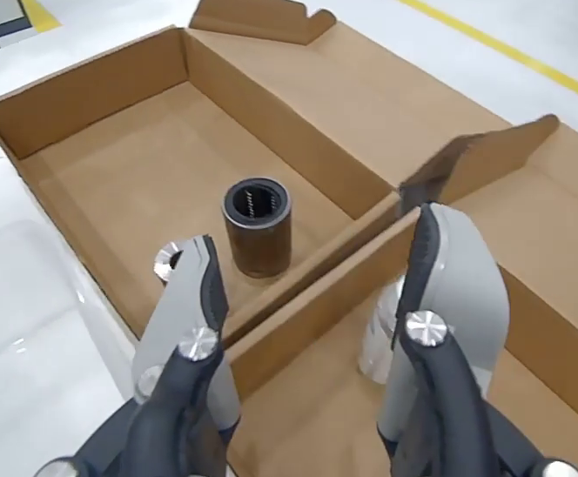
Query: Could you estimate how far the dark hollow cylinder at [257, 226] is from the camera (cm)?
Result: Its depth is about 30.3 cm.
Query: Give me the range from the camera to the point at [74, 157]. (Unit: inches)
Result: Looks like 17.3 in.
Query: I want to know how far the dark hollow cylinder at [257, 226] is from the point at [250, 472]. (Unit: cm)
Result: ~16.5 cm
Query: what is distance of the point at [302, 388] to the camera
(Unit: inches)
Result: Looks like 12.1 in.
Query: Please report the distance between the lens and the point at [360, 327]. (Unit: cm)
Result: 33.0 cm.
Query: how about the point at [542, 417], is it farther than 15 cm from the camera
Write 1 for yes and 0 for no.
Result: 1
